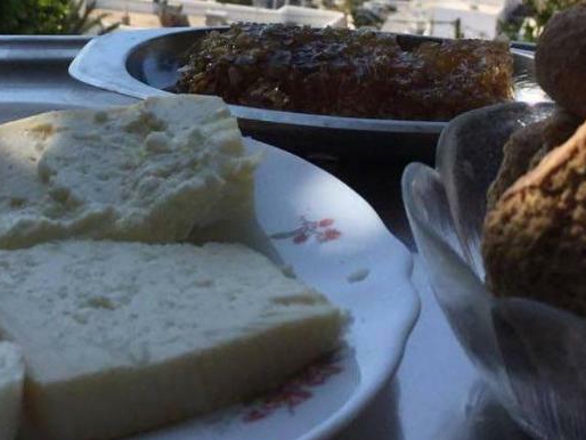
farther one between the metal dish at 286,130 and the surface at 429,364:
the metal dish at 286,130
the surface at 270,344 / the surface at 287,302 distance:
1.9 cm
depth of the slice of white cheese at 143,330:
52.2 cm
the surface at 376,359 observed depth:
52.3 cm
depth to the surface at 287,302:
53.6 cm
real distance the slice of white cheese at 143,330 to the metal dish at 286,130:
21.0 cm
